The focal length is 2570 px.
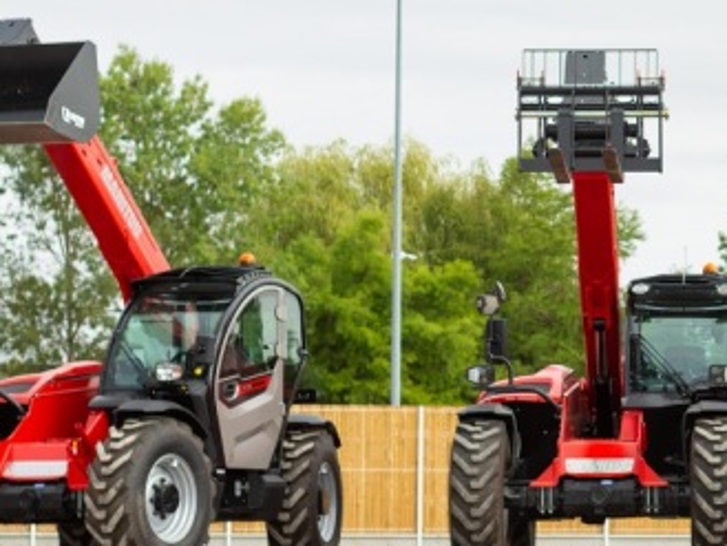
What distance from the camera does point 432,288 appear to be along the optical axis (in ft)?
228

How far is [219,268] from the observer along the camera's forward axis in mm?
24615

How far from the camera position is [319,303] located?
66402 millimetres

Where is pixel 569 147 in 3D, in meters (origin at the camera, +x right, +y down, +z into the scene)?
(1.85, -1.13, 23.10)

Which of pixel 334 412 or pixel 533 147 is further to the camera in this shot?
pixel 334 412

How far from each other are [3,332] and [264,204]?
9.34 m

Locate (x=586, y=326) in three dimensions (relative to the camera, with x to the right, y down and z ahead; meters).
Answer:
(2.20, 0.52, 25.37)

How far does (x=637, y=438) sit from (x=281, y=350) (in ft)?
11.7

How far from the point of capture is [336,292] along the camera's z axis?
225 feet

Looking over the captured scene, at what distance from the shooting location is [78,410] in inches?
949

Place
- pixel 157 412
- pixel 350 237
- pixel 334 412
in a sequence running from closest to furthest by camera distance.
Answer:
pixel 157 412 < pixel 334 412 < pixel 350 237

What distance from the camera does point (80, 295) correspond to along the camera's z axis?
7141cm

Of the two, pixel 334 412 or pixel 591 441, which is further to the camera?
pixel 334 412

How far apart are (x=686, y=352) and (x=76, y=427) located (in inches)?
245

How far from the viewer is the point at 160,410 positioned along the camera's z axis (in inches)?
883

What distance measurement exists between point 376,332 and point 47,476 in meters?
43.4

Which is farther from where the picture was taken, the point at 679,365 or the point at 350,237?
the point at 350,237

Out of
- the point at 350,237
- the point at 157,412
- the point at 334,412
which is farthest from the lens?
the point at 350,237

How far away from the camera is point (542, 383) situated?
83.9 ft

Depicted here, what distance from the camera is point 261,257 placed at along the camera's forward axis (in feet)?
227

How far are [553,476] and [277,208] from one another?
55.3 m

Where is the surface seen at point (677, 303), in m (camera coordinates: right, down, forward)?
(3.17, 0.31, 25.92)

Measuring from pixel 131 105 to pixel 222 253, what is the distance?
526cm
